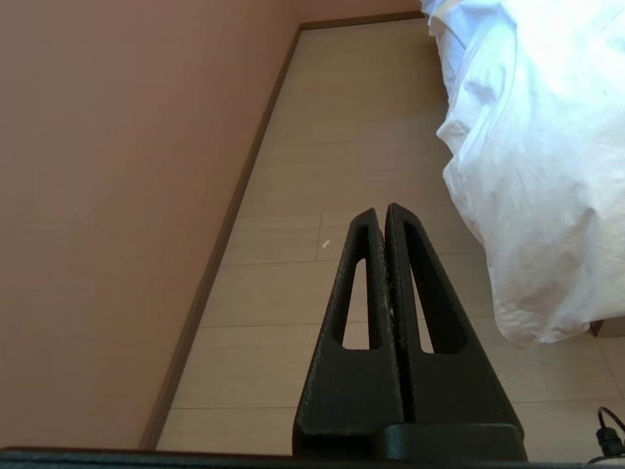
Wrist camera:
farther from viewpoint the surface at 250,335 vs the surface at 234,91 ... surface at 234,91
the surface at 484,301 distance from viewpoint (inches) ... 36.8
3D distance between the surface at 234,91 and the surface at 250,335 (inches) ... 31.6
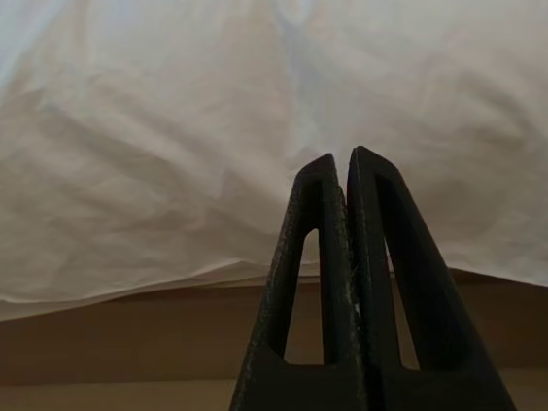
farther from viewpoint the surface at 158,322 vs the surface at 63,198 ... surface at 158,322
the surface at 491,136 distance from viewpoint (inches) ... 17.5
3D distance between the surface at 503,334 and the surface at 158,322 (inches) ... 17.3
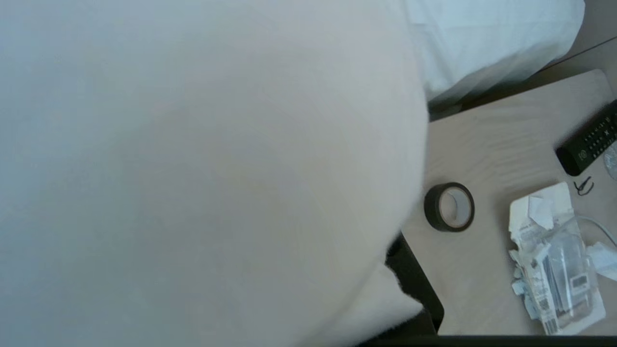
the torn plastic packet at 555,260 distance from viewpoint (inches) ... 15.8
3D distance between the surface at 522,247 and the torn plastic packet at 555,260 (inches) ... 1.9
